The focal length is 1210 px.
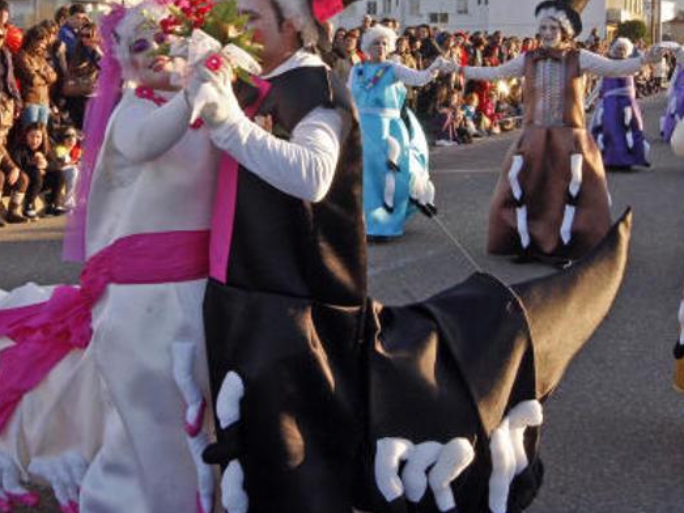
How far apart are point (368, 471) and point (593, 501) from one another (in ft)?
4.20

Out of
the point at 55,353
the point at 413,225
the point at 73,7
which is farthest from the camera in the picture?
the point at 73,7

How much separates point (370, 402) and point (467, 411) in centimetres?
28

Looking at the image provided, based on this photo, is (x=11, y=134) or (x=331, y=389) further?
(x=11, y=134)

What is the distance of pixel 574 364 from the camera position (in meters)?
6.12

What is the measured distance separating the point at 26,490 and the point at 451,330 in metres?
1.58

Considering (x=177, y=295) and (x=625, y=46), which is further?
(x=625, y=46)

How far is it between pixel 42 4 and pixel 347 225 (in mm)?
16689

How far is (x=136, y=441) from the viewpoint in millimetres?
3517

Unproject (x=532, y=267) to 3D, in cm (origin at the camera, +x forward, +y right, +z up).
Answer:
(908, 143, -8)

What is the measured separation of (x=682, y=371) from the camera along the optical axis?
5378 millimetres

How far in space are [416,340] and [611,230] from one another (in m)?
1.04

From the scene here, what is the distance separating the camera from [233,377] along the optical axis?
10.9ft

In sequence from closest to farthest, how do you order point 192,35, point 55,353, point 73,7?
point 192,35 < point 55,353 < point 73,7

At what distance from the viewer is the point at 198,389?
3471mm

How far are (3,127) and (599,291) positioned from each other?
8675 millimetres

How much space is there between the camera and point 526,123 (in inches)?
368

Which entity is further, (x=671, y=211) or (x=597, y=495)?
(x=671, y=211)

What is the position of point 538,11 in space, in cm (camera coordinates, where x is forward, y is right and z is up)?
(915, 148, 186)

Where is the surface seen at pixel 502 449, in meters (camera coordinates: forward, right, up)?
(3.50, 0.46, -0.56)

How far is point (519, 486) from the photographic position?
3604 millimetres

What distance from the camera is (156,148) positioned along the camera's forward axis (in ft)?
10.9

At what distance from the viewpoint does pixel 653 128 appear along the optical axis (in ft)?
78.8
